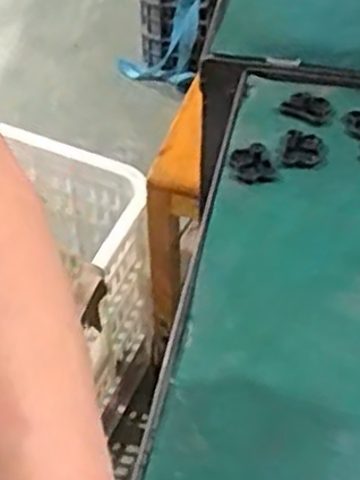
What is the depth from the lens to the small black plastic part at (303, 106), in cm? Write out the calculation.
Edges: (282, 102), (329, 119)
Actual size across the view ≈ 3.4 cm
Apparent size = √((329 - 282)² + (119 - 102)²) = 50 px
Focal length ≈ 790 px
Depth = focal length · actual size / apparent size = 790 · 3.4 / 50 = 53.7 cm
